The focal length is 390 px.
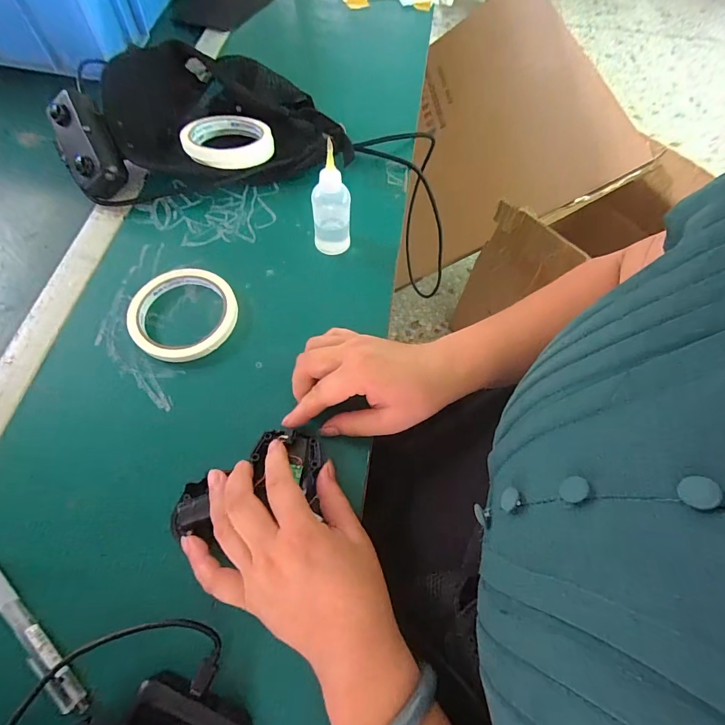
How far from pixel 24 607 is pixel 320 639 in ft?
0.676

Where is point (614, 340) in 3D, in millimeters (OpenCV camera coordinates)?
(127, -11, 196)

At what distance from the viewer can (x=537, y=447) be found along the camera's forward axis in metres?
0.201

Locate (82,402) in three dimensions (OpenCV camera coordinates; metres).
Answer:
(-0.237, 0.034, 0.328)

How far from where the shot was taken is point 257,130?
451mm

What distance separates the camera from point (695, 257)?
18.8cm

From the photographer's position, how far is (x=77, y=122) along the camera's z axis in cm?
39.3

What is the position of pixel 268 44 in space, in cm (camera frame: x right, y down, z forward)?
(-15.4, -52.2, 63.7)

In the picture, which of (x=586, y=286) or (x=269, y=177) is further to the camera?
(x=269, y=177)

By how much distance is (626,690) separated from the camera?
0.125 meters

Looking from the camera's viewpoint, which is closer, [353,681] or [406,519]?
[353,681]

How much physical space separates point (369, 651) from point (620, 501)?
163 millimetres

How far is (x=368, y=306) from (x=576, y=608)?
291 millimetres

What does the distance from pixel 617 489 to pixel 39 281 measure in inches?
19.87

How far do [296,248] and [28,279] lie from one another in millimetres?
269

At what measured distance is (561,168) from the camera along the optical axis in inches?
44.57

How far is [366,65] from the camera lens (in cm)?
67.8

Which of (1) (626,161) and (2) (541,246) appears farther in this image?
(1) (626,161)

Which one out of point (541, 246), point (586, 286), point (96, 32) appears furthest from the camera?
point (541, 246)

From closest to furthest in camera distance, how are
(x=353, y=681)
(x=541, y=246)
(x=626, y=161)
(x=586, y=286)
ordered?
(x=353, y=681) → (x=586, y=286) → (x=541, y=246) → (x=626, y=161)

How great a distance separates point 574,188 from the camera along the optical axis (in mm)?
1158

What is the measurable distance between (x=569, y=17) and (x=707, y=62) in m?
0.662

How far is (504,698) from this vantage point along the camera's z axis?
0.513ft
